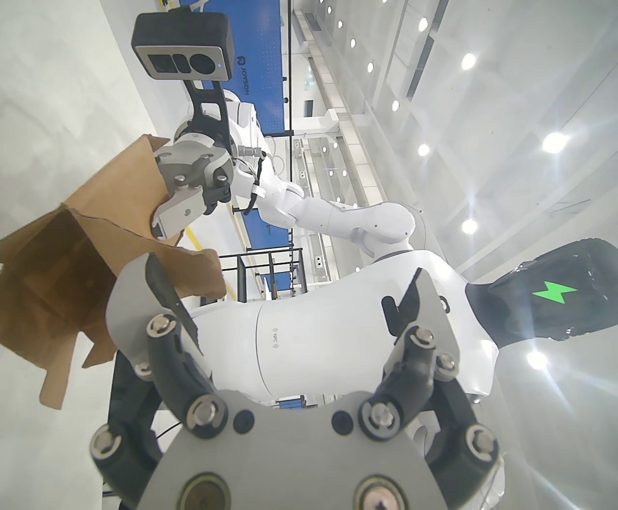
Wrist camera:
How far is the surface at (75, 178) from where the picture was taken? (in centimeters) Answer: approx. 28.6 cm
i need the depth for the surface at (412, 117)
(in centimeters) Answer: approx. 480.9 cm
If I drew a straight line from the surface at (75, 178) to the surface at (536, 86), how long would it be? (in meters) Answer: approx. 4.967 m
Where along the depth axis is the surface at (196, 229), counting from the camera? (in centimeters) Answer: approx. 237.5 cm
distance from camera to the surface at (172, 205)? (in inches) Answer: approx. 6.4 in
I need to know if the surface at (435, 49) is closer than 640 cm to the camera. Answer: yes
